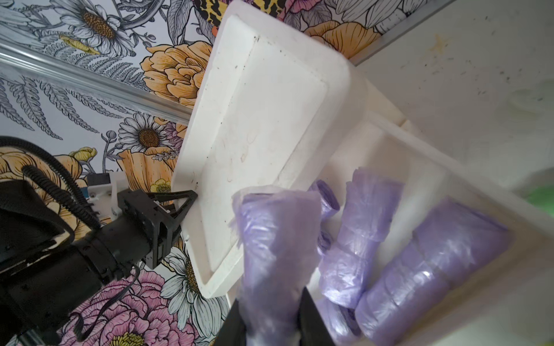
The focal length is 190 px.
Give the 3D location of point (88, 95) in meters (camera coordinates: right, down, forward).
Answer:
(-0.451, -0.195, 0.475)

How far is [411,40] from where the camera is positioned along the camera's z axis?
0.33m

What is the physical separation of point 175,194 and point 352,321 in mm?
271

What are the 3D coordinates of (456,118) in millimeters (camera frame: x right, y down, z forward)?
(255, -80, 268)

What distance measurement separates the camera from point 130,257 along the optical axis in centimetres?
22.8

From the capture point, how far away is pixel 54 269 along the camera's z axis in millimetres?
183

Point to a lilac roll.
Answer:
(279, 239)

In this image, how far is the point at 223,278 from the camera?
20.7 cm

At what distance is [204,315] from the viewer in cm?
56.2

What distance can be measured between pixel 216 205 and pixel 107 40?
1.319 feet

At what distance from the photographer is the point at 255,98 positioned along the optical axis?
0.21 m

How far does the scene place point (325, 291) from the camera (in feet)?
0.56

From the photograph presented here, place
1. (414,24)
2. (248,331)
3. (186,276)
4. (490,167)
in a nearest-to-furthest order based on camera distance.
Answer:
(248,331)
(490,167)
(414,24)
(186,276)

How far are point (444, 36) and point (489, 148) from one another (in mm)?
172

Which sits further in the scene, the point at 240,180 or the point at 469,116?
the point at 469,116

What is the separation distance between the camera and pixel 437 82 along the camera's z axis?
0.29 metres

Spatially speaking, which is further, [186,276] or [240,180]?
[186,276]
